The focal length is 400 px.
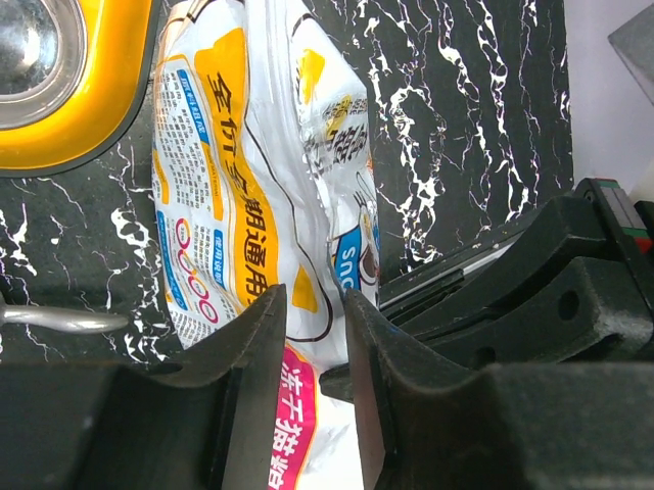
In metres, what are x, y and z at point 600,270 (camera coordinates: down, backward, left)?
(0.005, -0.099, -0.070)

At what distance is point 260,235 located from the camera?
0.587 ft

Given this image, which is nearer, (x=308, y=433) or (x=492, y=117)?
(x=308, y=433)

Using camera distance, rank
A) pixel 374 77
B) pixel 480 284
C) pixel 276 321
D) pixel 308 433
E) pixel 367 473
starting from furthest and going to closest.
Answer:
pixel 374 77 → pixel 308 433 → pixel 480 284 → pixel 276 321 → pixel 367 473

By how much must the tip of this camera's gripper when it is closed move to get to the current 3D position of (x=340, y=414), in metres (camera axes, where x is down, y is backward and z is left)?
(0.067, -0.055, -0.013)

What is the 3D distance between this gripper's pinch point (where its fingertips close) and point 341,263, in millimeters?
75

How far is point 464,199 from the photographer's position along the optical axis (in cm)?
51.3

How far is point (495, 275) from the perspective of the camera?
0.137 metres

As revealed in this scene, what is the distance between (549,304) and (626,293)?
0.059ft

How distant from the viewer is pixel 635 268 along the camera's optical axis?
99mm

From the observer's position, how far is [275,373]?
0.112 meters

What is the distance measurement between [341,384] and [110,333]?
31.5 cm

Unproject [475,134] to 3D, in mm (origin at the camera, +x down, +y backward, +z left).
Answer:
(-141, -491, -192)

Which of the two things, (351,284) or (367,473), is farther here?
(351,284)

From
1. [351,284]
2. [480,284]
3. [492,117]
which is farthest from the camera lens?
[492,117]

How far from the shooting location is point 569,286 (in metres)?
0.103

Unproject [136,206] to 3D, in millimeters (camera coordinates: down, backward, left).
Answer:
(-39, -372, 171)

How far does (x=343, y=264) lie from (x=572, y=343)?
0.446 feet

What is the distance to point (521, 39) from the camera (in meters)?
0.478

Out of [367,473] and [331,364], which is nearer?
[367,473]

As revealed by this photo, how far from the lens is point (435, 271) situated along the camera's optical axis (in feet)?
1.729

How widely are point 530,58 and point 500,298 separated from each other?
1.593 feet

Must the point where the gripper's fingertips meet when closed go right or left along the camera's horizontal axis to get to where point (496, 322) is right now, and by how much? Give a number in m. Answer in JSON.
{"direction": "right", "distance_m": 0.058}

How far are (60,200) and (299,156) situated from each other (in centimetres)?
31.0

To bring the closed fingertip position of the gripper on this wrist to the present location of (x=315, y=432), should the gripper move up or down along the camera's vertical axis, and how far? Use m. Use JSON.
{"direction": "down", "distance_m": 0.078}

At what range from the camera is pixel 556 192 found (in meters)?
0.570
